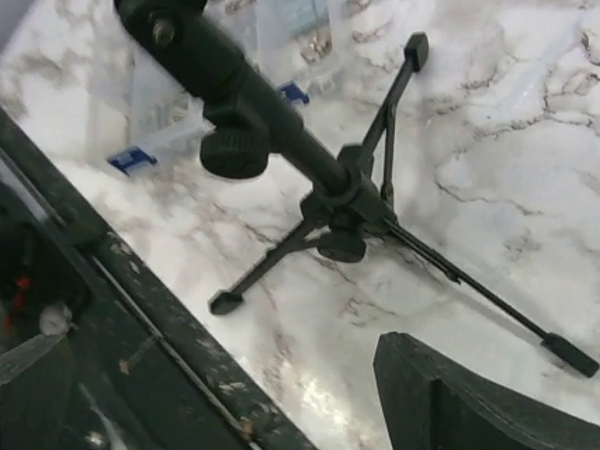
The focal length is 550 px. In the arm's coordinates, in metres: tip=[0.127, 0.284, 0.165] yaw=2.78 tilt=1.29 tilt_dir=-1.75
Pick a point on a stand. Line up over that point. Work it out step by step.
Stand: at (159, 3)
Where the gripper would land: (400, 407)
Gap right in the image ≈ 0.008 m, after correcting for the viewing angle (in raw pixels, the point is left of the landing spot)
Gap up in the image ≈ 0.080 m
Image right, in the arm's axes = (cos(yaw), sin(yaw)) = (cos(2.78), sin(2.78)) = (-0.935, 0.354)
Image up, in the arm's axes = (-sin(yaw), cos(yaw)) = (-0.354, -0.935)
Move = gap right × image right + gap up × image up = 0.008 × (-0.935, 0.354) + 0.080 × (-0.354, -0.935) = (-0.036, -0.072) m
Target = tip + move = (0.127, 0.284) + (-0.036, -0.072) = (0.091, 0.212) m
Length of the move = √((-0.036)² + (-0.072)²) = 0.080 m
Lined up before moving (within 0.02 m)? 0.080 ≥ 0.02, so no
